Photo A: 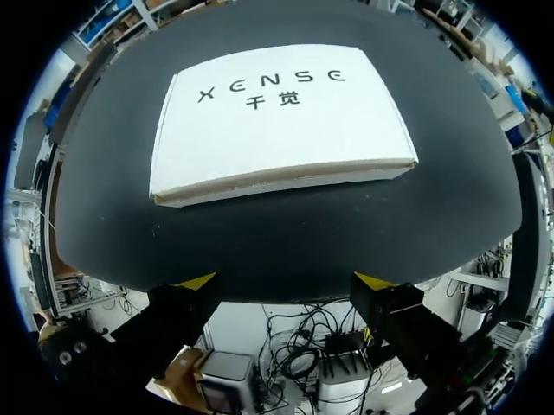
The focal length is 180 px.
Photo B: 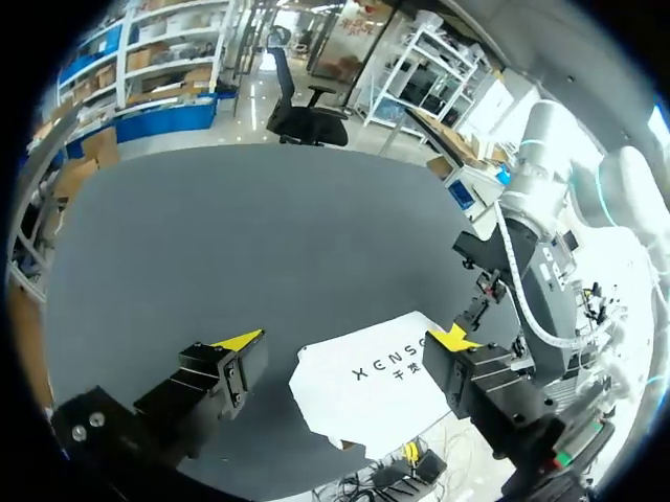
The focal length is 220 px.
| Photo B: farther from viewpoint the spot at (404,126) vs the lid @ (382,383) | The spot at (404,126) |
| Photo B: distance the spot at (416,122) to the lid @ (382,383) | 1.719 metres |
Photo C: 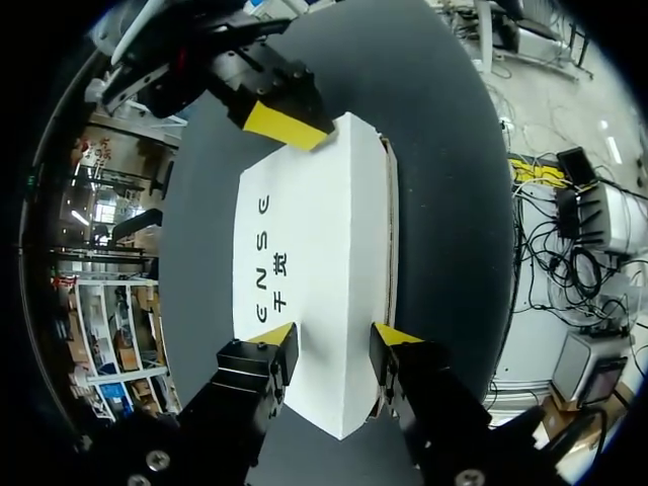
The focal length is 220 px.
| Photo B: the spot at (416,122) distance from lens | 1.385 metres |
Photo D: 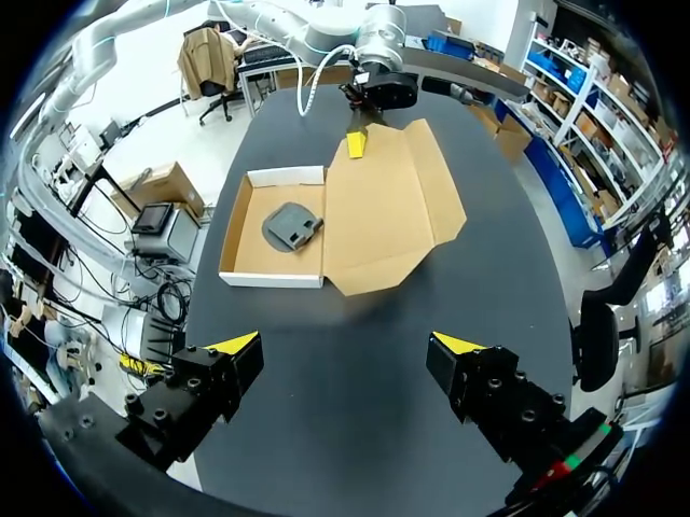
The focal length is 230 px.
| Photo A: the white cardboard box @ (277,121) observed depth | 0.110 metres |
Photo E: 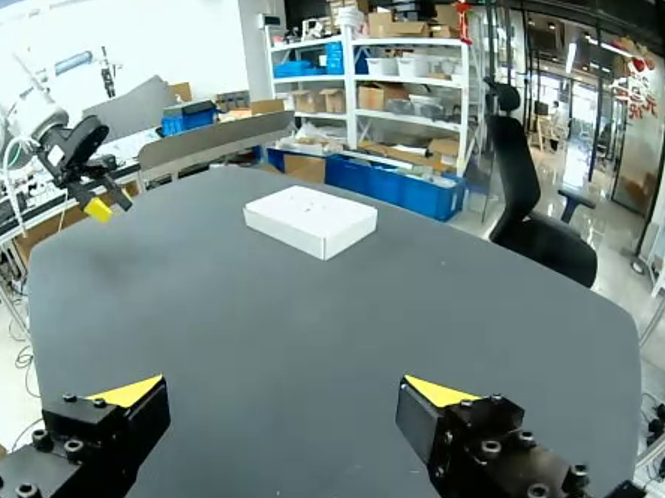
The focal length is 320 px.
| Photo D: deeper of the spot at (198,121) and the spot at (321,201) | The spot at (198,121) |
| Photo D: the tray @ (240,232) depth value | 0.342 metres |
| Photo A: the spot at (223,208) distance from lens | 0.150 metres |
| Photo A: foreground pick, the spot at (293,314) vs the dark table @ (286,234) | The dark table @ (286,234) |
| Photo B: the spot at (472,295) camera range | 0.488 metres |
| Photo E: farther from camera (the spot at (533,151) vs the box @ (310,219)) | The spot at (533,151) |
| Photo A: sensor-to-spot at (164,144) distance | 0.110 metres |
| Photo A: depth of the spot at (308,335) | 0.739 metres |
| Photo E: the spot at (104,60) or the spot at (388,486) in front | The spot at (388,486) |
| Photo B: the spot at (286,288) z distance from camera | 0.325 metres |
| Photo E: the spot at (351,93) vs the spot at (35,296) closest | The spot at (35,296) |
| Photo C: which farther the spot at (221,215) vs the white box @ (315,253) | The spot at (221,215) |
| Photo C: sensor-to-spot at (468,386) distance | 0.121 metres |
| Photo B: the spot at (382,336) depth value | 0.301 metres |
